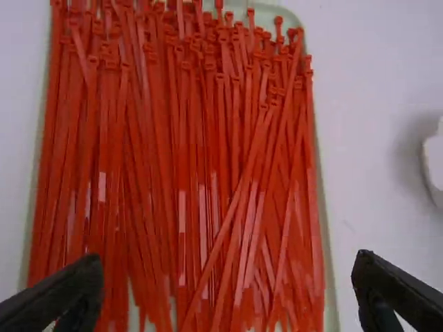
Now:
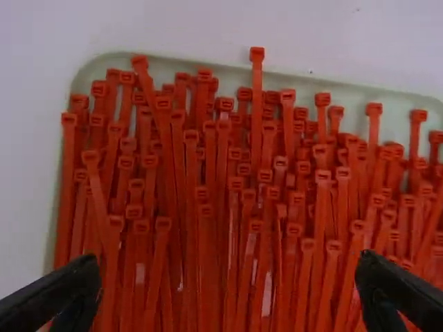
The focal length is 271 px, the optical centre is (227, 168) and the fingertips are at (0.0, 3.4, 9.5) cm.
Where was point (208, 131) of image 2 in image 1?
[150, 17]
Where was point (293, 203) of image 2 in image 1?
[207, 54]
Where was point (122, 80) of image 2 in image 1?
out of view
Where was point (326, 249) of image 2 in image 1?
[232, 80]
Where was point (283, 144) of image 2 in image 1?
[198, 28]
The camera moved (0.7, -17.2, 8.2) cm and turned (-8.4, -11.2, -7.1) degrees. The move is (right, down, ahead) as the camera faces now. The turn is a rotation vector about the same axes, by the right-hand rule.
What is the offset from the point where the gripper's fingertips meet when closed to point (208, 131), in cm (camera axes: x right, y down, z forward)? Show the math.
Same point in image 1: (150, 17)
Lens distortion: small
Without the rotation = (150, 17) rotated by (8.4, 11.2, 7.1) degrees = (223, -40)
Disparity in y = -40 - 131 = -171 px
Pixels from centre = -40 - 168 = -208 px
Depth = (focal length × move down - pixels from centre × move ahead) / disparity = (271 × (-17.2) - (-208) × 8.2) / (-171) = (-4661.2 - (-1705.6)) / (-171) = -2955.6 / (-171) = 17.3 cm
Right of the camera = (x - centre x) × depth / focal length = (208 - 227) × 17.3 / 271 = -1.2 cm
Down from the camera = (y - centre y) × depth / focal length = (131 - 168) × 17.3 / 271 = -2.4 cm
From the fingertips = (right, down, depth) - fingertips = (-1.2, -2.4, 17.3) - (0.0, 3.4, 9.5) = (-1.2, -5.8, 7.8) cm
Would closing now pinch that exact spot? no
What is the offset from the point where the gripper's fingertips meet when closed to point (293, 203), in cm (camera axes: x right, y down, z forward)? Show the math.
Same point in image 1: (207, 54)
Lens distortion: small
Without the rotation = (207, 54) rotated by (8.4, 11.2, 7.1) degrees = (279, 4)
Disparity in y = 4 - 203 = -199 px
Pixels from centre = 4 - 168 = -164 px
Depth = (focal length × move down - pixels from centre × move ahead) / disparity = (271 × (-17.2) - (-164) × 8.2) / (-199) = (-4661.2 - (-1344.8)) / (-199) = -3316.4 / (-199) = 16.7 cm
Right of the camera = (x - centre x) × depth / focal length = (293 - 227) × 16.7 / 271 = 4.1 cm
Down from the camera = (y - centre y) × depth / focal length = (203 - 168) × 16.7 / 271 = 2.2 cm
From the fingertips = (right, down, depth) - fingertips = (4.1, 2.2, 16.7) - (0.0, 3.4, 9.5) = (4.1, -1.2, 7.2) cm
Would closing now pinch that exact spot? no
